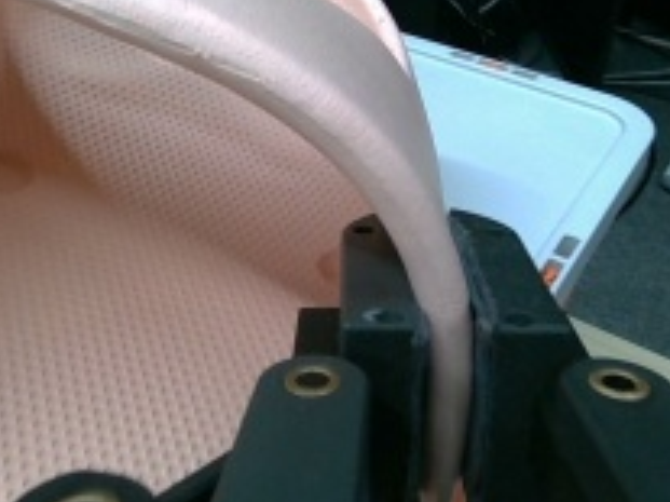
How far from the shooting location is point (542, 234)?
0.196 metres

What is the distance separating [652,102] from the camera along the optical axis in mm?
1838

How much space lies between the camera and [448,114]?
0.811 feet

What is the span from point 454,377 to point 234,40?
45mm

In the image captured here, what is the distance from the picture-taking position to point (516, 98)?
0.254 m

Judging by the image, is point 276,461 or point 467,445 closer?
point 276,461

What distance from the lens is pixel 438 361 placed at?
8.2cm

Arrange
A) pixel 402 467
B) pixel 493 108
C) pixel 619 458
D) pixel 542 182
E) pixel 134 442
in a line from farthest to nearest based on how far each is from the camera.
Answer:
pixel 493 108 > pixel 542 182 > pixel 134 442 > pixel 402 467 > pixel 619 458

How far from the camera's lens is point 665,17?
6.445 ft

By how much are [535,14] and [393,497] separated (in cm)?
197.0

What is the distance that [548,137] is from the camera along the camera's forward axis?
0.770ft

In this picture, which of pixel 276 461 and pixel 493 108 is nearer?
pixel 276 461

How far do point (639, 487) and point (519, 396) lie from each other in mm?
22

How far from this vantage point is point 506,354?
75 millimetres

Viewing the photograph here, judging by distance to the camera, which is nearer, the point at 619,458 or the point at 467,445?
the point at 619,458

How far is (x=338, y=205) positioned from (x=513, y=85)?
5.10 inches

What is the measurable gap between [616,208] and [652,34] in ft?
6.974

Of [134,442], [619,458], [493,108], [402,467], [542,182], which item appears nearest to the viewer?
[619,458]

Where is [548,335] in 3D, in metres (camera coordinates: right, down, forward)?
(0.023, 0.009, 0.075)

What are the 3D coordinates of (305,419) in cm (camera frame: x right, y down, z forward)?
(-0.3, 1.5, 6.4)

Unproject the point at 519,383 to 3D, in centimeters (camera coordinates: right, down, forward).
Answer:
(2.0, 1.4, 7.6)

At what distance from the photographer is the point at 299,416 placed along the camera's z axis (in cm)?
6.5

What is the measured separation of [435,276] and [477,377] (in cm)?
1.2
